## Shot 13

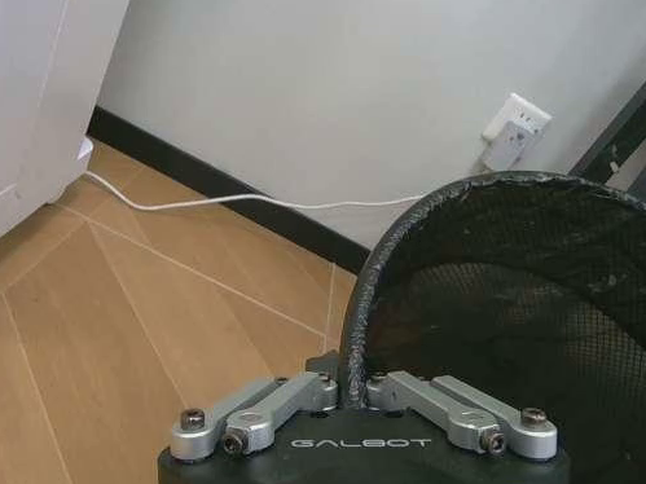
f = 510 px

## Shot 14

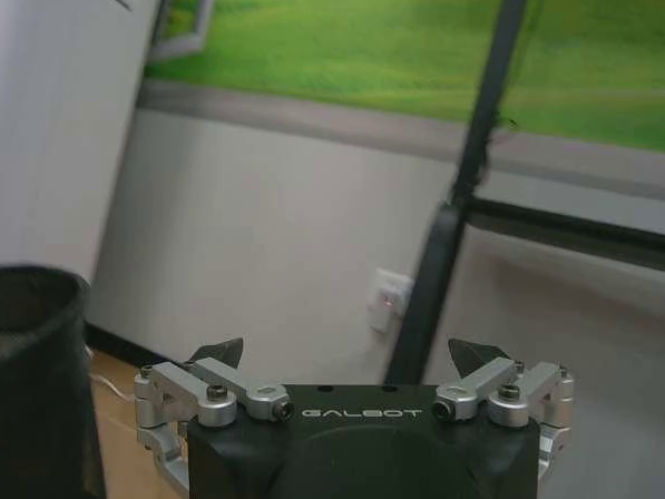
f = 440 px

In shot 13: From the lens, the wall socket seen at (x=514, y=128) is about 84.2 cm away.
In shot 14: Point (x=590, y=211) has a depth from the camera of 82.8 cm.
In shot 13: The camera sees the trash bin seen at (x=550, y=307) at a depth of 28.1 cm.
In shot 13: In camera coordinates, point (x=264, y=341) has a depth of 72.4 cm.
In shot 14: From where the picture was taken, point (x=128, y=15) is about 81.8 cm away.
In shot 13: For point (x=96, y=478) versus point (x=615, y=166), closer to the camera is point (x=96, y=478).
